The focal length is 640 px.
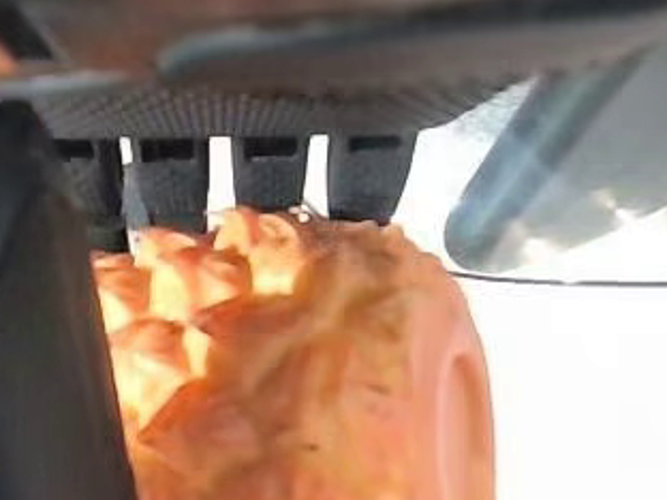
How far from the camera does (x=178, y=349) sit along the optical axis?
91 mm

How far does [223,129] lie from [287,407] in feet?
0.129

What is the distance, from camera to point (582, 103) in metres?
0.315

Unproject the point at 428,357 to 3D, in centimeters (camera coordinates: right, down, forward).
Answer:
(1.4, 1.7, 10.2)

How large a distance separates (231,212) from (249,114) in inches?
1.50

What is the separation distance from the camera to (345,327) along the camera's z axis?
0.099m

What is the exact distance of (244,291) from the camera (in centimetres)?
10.2

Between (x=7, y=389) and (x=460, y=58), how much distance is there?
4.4 cm

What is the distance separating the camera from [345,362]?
95 mm

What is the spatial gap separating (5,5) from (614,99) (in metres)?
0.294

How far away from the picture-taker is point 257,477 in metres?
0.083

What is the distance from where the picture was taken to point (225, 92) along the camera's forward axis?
0.213 ft

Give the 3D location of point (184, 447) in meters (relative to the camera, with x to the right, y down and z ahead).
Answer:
(-0.020, 0.026, 0.082)

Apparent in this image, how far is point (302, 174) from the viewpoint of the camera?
12.7 centimetres

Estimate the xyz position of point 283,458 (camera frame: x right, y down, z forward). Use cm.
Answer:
(-0.7, 2.8, 8.5)

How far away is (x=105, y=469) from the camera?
5.8cm

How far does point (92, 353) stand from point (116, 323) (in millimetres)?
44
